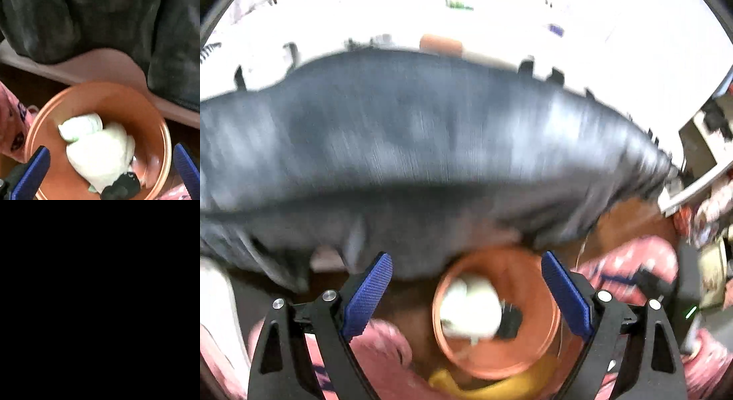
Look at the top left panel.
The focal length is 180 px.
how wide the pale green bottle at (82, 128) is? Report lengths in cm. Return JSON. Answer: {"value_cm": 4.2}
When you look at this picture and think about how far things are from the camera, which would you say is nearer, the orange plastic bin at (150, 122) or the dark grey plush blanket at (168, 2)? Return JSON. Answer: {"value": "dark grey plush blanket"}
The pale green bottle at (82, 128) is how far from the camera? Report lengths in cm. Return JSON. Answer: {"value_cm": 34.4}
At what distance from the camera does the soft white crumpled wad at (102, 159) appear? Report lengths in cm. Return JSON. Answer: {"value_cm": 31.4}
